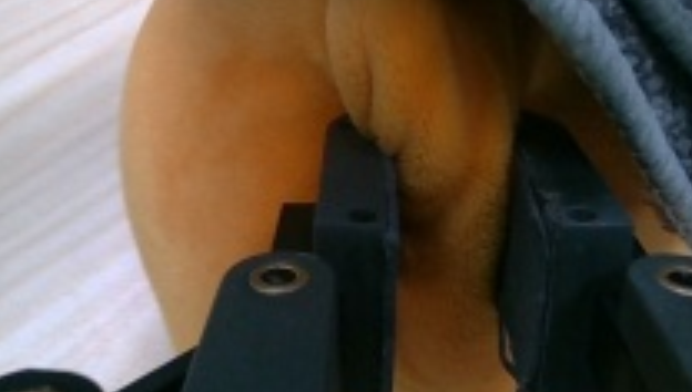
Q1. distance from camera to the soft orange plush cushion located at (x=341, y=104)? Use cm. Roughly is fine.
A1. 10 centimetres

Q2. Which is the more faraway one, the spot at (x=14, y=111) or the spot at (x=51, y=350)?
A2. the spot at (x=14, y=111)

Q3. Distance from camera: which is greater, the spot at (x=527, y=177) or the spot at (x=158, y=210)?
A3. the spot at (x=158, y=210)

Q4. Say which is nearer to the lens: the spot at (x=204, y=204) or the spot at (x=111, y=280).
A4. the spot at (x=204, y=204)

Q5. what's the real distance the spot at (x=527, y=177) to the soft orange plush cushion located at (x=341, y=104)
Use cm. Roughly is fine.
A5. 3 centimetres

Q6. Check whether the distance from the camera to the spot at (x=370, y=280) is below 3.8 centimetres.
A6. no

